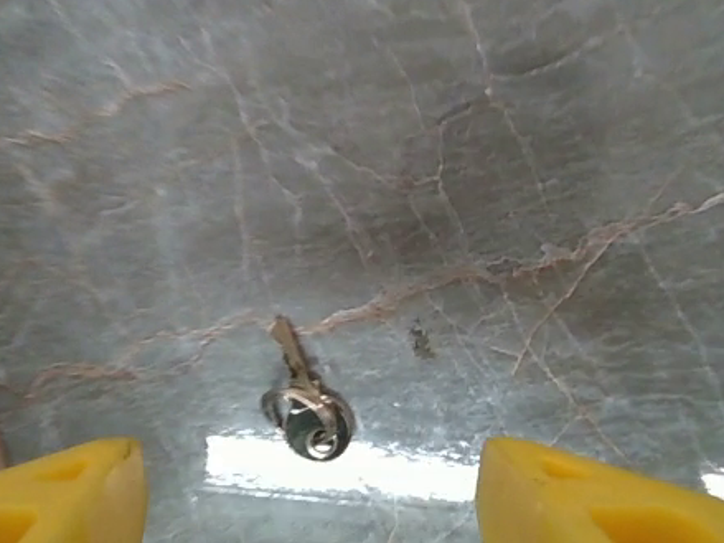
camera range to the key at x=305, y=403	5.3 inches
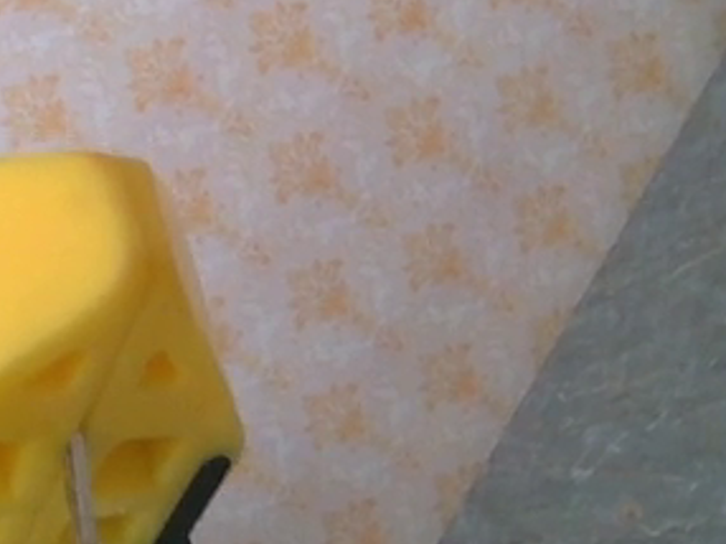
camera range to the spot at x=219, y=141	28.6 inches
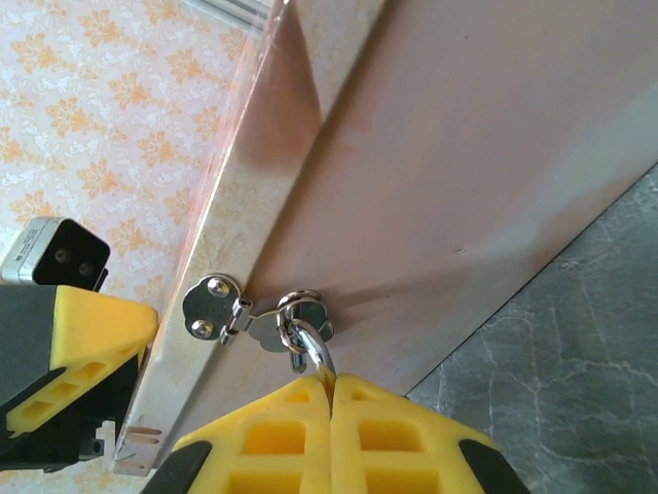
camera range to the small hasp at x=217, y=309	3.8 inches
